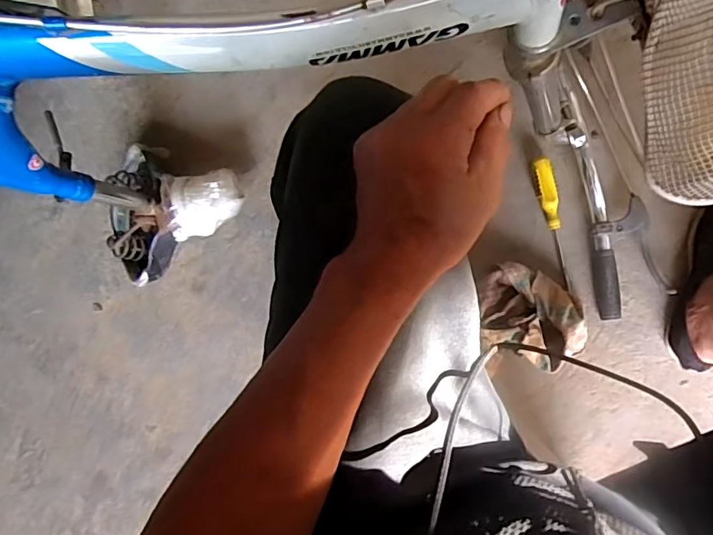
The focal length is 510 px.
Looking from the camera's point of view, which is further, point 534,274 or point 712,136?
point 534,274

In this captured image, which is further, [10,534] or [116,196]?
[10,534]

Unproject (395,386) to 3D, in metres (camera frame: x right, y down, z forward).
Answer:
(0.025, 0.076, 0.328)

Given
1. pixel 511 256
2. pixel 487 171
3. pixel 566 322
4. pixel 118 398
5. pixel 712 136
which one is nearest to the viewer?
pixel 487 171

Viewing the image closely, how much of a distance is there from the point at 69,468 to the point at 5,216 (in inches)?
16.32

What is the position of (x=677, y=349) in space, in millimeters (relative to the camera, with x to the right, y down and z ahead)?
(443, 112, 680)

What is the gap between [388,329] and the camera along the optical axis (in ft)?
0.933

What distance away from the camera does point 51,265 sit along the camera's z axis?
2.883 feet

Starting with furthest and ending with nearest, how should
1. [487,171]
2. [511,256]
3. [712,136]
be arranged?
[511,256], [712,136], [487,171]

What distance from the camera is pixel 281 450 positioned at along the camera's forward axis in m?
0.270

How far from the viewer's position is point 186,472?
28.0 cm

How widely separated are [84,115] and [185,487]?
755 mm

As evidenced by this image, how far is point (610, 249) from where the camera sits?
706 millimetres

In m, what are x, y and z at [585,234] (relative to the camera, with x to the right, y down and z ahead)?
(0.336, -0.048, 0.732)

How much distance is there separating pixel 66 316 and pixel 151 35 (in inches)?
26.60

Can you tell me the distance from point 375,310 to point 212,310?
2.046 ft

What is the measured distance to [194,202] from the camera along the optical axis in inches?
28.60

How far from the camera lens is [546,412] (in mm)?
729

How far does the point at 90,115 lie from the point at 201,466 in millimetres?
745

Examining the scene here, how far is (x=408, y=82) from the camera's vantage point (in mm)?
817

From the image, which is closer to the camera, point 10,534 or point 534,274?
point 534,274

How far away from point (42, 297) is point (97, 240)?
140mm

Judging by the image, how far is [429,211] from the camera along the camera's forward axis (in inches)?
10.29
